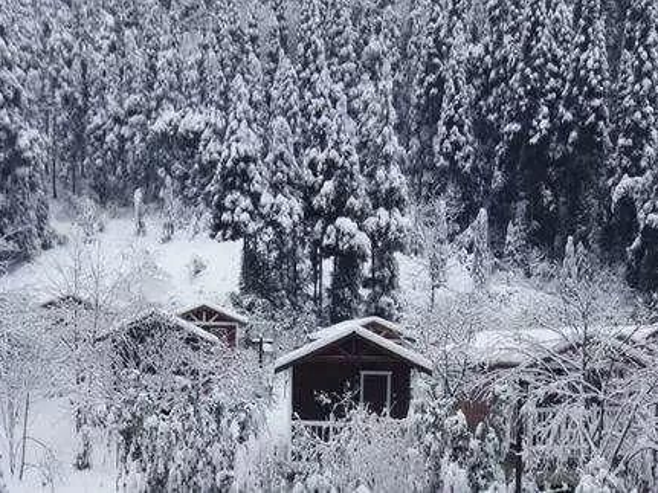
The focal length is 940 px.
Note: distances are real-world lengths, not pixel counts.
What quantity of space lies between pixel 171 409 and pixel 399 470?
6.21 metres

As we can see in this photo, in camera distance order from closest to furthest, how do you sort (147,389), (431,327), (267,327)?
(147,389) → (431,327) → (267,327)

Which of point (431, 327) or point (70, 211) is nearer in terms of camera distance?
point (431, 327)

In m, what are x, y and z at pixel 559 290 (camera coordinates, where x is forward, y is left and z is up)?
(50.73, -12.57, -2.41)

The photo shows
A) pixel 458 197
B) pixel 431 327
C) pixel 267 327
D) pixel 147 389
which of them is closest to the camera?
pixel 147 389

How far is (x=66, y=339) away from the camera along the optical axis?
34.2 meters

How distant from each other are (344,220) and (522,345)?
2446 cm

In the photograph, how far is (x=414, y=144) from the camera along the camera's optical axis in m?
61.5

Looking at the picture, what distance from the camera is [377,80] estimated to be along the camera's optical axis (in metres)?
60.6

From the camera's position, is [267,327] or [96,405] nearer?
[96,405]

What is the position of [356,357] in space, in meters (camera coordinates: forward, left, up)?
(30.72, -0.90, -3.65)

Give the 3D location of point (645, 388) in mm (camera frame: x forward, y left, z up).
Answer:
(17468, -5951, -2675)

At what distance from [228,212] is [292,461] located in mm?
29829

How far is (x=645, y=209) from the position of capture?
166 ft

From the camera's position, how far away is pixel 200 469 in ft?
70.8

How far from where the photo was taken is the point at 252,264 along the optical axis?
48.2m

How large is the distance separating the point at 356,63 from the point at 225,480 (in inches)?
1642

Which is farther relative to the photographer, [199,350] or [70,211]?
[70,211]

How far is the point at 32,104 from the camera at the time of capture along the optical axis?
60.1 m

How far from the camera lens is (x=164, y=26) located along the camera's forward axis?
6328cm

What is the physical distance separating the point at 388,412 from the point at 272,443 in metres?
3.63

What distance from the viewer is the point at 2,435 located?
31.1 meters

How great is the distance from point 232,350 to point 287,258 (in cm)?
1445
